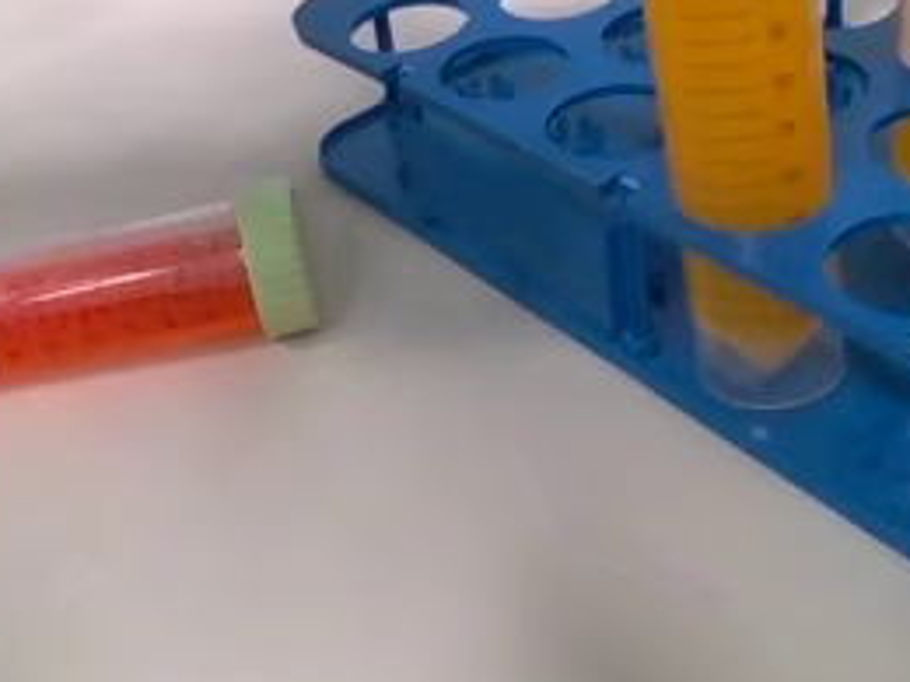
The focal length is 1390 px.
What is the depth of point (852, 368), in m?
0.26
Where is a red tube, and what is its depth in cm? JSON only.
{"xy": [78, 306], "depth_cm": 29.1}
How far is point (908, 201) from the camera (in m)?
0.23
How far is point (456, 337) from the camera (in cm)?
29.6
